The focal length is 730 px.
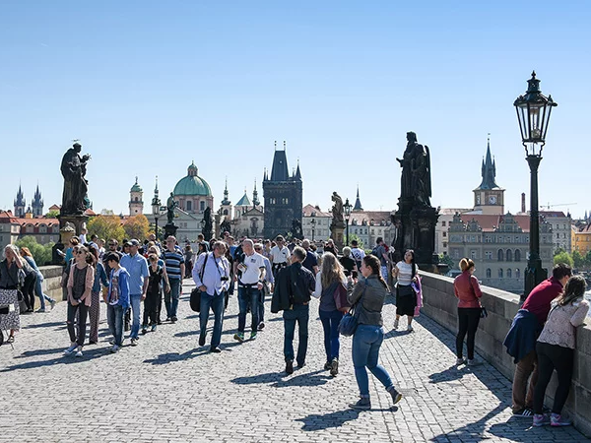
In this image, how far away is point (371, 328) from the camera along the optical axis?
796 centimetres

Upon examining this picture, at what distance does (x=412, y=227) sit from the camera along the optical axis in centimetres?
2326

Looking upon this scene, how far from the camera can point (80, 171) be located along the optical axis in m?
23.1

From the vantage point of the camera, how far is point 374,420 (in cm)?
730

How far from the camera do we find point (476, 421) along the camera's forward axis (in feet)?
23.9

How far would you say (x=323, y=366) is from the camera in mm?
10286

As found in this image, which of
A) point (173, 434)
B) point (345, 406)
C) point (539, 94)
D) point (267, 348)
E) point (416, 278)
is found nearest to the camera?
point (173, 434)

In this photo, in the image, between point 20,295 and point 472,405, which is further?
point 20,295

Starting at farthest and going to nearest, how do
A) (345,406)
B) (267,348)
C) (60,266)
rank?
1. (60,266)
2. (267,348)
3. (345,406)

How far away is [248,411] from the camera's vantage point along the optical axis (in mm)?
7480

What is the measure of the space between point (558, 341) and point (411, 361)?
3.96 metres

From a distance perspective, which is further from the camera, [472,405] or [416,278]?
[416,278]

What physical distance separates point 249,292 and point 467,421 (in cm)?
610

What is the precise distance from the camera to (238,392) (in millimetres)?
8466

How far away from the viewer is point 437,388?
8.89 m

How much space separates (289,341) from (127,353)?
2.91 meters

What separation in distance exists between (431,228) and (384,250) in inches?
139

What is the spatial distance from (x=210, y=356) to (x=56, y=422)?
162 inches

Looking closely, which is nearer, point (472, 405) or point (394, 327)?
point (472, 405)

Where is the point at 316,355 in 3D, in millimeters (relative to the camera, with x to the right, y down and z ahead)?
(324, 2067, 11167)

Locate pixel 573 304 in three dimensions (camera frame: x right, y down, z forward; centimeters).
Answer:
(260, 78, 688)

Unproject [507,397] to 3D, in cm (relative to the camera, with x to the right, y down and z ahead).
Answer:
(243, 201, 839)

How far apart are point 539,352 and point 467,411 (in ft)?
3.52
